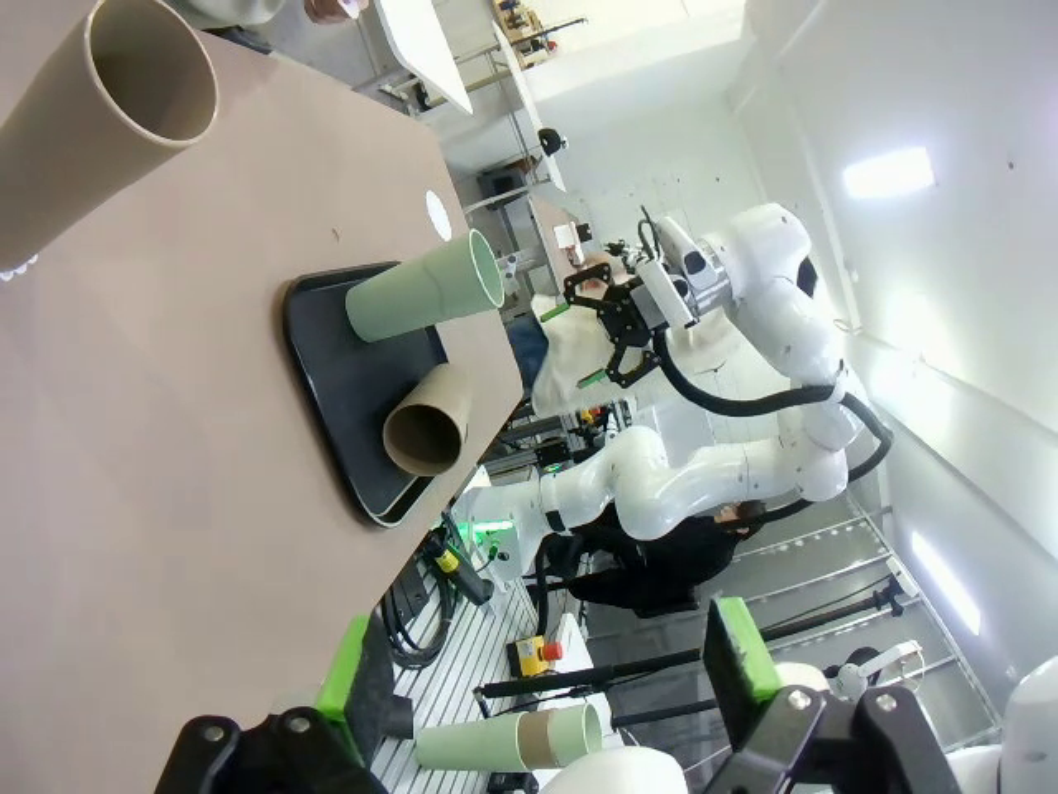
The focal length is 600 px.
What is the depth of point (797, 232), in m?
0.644
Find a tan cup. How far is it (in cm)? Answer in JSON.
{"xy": [123, 66], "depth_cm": 21.7}
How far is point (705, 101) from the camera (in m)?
4.582
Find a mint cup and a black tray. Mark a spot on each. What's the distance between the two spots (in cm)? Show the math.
Mint cup: at (453, 282), depth ≈ 58.3 cm
Black tray: at (354, 381), depth ≈ 61.0 cm
Gap in the image plane ≈ 14.5 cm
Depth gap = 61.0 − 58.3 = 2.7 cm
Total distance = √(gap in the image plane² + depth gap²) = √(14.5² + 2.7²) = 14.7 cm
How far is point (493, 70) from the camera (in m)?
3.690
